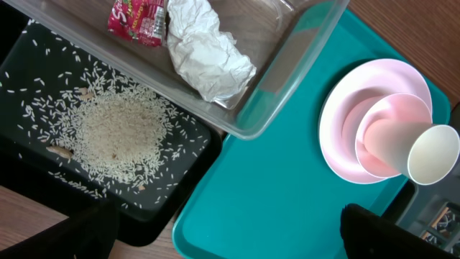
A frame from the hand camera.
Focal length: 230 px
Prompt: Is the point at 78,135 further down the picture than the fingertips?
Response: Nope.

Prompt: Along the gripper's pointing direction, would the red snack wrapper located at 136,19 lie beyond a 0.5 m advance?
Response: Nope.

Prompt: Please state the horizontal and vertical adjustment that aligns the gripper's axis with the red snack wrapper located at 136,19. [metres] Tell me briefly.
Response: 0.104 m to the left and 0.070 m up.

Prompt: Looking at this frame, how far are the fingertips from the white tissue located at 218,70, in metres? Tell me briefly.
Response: Around 0.191 m to the white tissue located at 218,70.

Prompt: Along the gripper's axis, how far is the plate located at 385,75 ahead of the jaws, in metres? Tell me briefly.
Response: About 0.259 m, forward only.

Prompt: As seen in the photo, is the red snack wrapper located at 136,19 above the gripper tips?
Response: Yep.

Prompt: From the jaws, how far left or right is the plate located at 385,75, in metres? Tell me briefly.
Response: Roughly 0.220 m to the right.

